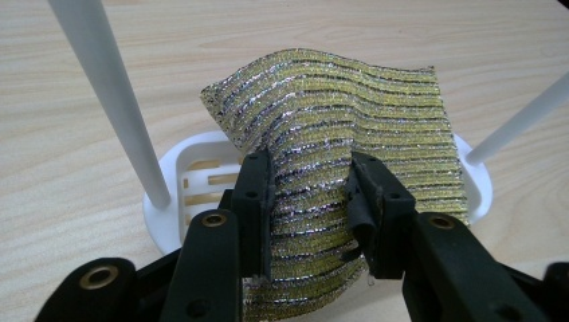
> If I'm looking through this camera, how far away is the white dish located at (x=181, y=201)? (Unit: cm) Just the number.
12.1
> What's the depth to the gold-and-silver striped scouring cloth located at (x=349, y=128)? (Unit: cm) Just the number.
10.5
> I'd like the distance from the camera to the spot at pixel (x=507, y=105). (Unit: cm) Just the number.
22.8
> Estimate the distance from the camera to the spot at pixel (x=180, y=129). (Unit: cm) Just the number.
16.8
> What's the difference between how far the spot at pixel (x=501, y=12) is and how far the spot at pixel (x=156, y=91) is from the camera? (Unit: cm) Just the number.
12.6
